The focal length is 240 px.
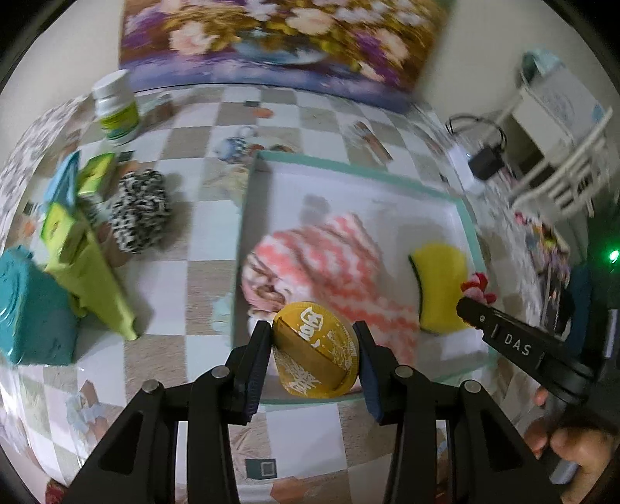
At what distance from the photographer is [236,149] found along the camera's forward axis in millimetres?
260

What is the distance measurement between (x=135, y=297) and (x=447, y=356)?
1.066ft

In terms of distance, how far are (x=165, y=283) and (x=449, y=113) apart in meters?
0.744

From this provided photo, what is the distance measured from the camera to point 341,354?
0.095 metres

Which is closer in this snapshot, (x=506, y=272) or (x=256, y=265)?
(x=256, y=265)

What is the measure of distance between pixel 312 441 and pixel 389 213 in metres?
0.259

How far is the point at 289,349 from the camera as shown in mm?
106

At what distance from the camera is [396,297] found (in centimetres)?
23.3

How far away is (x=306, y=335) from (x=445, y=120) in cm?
70.9

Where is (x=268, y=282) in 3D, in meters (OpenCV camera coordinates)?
(-0.029, 0.011, 0.169)

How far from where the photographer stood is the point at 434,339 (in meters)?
0.226

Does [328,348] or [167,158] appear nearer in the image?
[328,348]

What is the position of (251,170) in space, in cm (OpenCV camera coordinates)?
(-6.2, -10.3, 23.6)

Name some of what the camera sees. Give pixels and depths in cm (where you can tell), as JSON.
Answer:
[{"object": "teal case", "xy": [27, 309]}, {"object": "teal-rimmed white tray", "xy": [359, 168], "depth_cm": 25.5}, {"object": "black-and-white spotted scrunchie", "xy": [141, 211], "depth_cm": 16.7}, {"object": "white bottle", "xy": [116, 108]}, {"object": "lime green cloth", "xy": [97, 287]}]

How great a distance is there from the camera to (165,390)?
6.8 cm

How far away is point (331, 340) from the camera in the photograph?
3.82 inches

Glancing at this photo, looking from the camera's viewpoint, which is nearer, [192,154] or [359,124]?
[192,154]

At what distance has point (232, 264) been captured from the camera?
0.679ft
